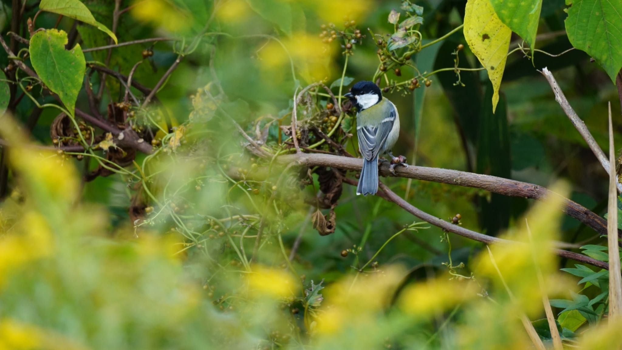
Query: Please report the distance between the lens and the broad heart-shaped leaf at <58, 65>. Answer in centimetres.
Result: Its depth is about 87.8 centimetres.
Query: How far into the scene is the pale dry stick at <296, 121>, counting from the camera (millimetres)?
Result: About 943 millimetres from the camera.
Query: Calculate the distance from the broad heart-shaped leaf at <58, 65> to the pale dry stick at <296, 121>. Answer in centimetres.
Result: About 26.5 centimetres apart.
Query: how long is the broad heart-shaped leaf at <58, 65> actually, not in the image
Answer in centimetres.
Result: Somewhere around 9.5 centimetres.
